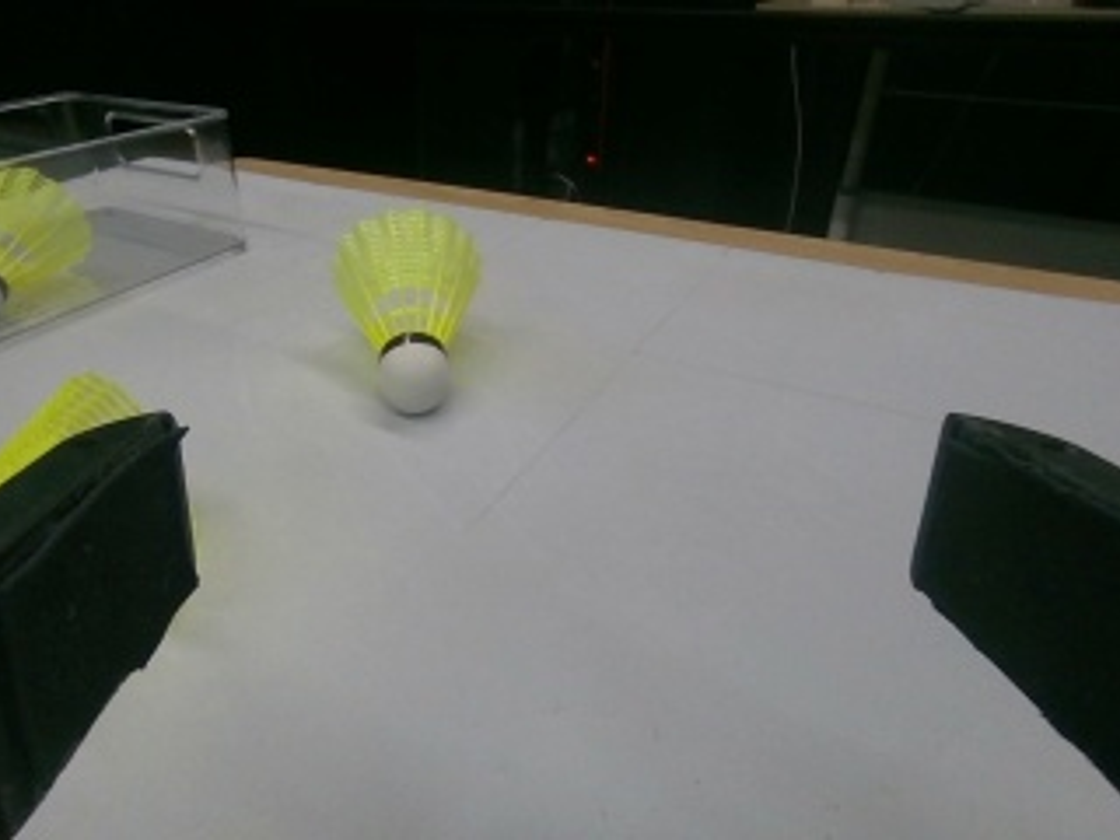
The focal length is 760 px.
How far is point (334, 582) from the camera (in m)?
0.214
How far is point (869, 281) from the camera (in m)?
0.392
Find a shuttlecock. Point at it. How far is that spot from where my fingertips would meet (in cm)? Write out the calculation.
Where the fingertips would meet: at (548, 464), depth ~ 11.2 cm
Shuttlecock: at (411, 253), depth ~ 30.1 cm
Ahead = object depth - fingertip depth = 30.1 - 11.2 = 18.9 cm
Right of the fingertips ~ -3.9 cm
Down from the fingertips ~ -7.2 cm
Distance = sqrt(ahead**2 + right**2 + down**2) = sqrt(18.9**2 + (-3.9)**2 + (-7.2)**2) = 20.6 cm
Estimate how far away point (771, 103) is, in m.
1.485
